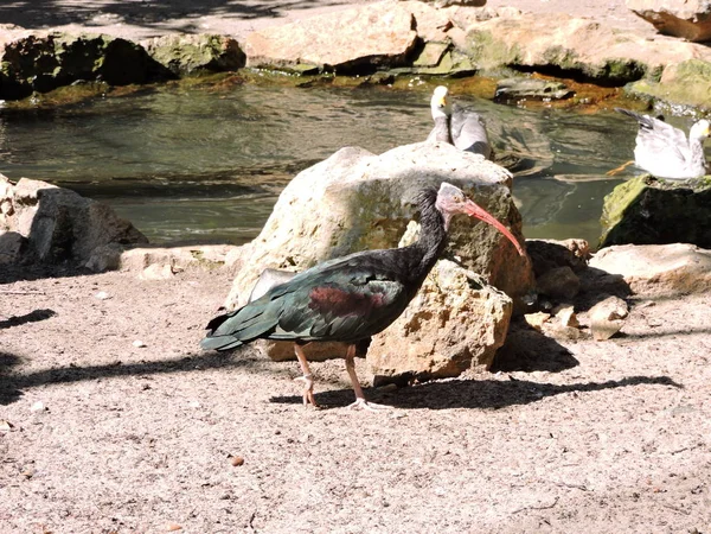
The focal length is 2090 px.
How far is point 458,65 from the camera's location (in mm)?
29312

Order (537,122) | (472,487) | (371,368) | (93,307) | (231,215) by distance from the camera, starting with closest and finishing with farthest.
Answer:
(472,487) → (371,368) → (93,307) → (231,215) → (537,122)

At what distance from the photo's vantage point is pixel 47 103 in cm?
2798

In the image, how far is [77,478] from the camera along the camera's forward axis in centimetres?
816

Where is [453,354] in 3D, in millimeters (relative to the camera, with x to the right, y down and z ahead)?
(477, 425, 10219)

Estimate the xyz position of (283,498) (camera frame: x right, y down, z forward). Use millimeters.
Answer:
(-269, 869, 7852)

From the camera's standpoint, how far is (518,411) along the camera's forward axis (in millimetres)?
9445

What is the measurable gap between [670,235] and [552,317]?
167 inches

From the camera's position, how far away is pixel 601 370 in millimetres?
10422

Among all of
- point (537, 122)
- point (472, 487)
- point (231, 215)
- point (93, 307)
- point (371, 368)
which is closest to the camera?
point (472, 487)

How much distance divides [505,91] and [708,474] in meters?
19.7

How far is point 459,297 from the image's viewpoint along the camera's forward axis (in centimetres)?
1015

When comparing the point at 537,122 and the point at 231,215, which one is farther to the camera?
the point at 537,122

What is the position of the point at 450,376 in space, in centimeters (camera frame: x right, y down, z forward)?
(47, 54, 1034)

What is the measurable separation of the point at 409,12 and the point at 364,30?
0.96m

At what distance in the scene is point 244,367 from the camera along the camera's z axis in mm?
10844

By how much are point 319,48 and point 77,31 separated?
3.81 meters

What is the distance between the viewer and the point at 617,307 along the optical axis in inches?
458

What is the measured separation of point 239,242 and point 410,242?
6172mm

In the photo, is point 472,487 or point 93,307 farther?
point 93,307

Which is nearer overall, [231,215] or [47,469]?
[47,469]

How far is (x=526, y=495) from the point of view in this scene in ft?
25.5

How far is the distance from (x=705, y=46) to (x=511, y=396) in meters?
19.2
